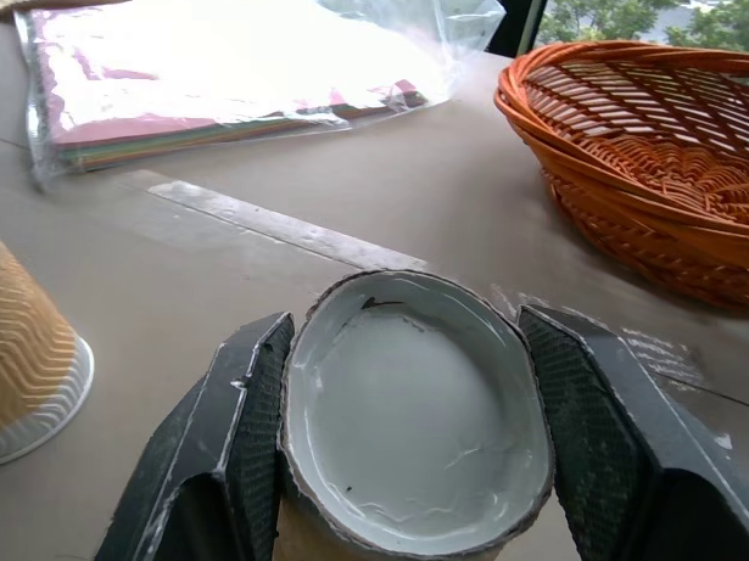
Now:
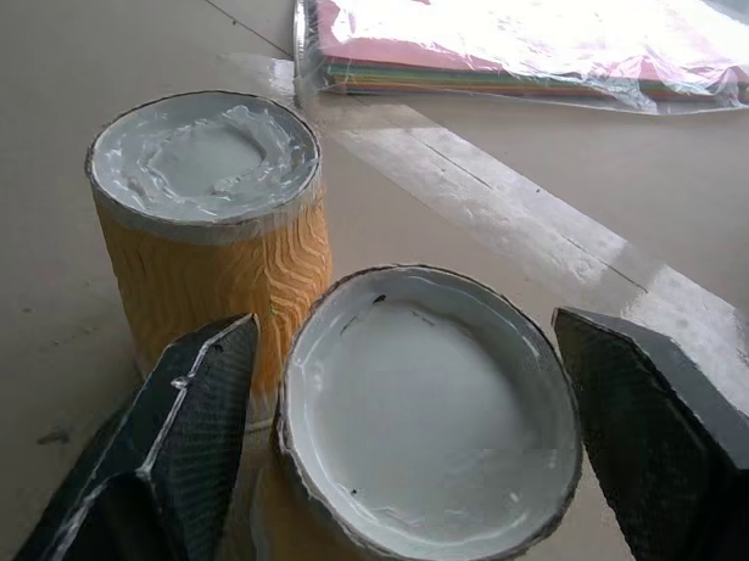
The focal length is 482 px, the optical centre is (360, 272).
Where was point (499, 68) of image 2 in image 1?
[212, 122]
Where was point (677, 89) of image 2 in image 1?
[360, 107]
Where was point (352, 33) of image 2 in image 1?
[78, 120]
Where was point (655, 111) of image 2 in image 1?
[348, 126]
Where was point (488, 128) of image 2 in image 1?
[214, 171]
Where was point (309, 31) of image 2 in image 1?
[42, 124]
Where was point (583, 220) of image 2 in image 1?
[293, 223]
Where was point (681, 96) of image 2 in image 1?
[364, 112]
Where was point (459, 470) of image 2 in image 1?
moved
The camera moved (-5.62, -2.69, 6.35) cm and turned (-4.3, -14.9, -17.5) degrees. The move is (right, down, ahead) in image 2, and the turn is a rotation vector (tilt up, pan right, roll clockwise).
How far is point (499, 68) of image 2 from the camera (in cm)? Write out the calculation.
Same point in image 1: (212, 122)
Lens distortion: small
Without the rotation = (212, 122) rotated by (4.3, 14.9, 17.5) degrees = (394, 68)
Shift in x = 394 - 499 = -105 px
Pixels from centre = 394 - 360 = 34 px
Depth = (focal length * move right - pixels from centre * move ahead) / shift = (482 * (-5.62) - 34 * 6.35) / (-105) = (-2708.84 - 215.9) / (-105) = -2924.74 / (-105) = 27.9 cm
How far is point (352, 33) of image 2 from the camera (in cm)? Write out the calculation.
Same point in image 1: (78, 120)
Lens distortion: small
Without the rotation = (78, 120) rotated by (4.3, 14.9, 17.5) degrees = (277, 41)
Shift in x = 277 - 352 = -75 px
Pixels from centre = 277 - 360 = -83 px
Depth = (focal length * move right - pixels from centre * move ahead) / shift = (482 * (-5.62) - (-83) * 6.35) / (-75) = (-2708.84 - (-527.05)) / (-75) = -2181.79 / (-75) = 29.1 cm
